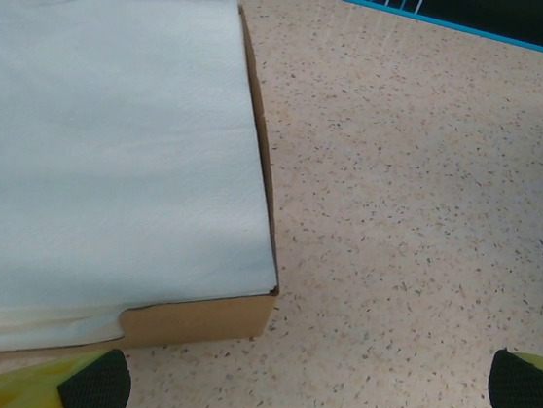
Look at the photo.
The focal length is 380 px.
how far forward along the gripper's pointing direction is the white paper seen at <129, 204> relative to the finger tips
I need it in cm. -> 8 centimeters
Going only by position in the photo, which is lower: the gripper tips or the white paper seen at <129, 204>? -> the gripper tips
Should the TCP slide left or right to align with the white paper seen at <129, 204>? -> left
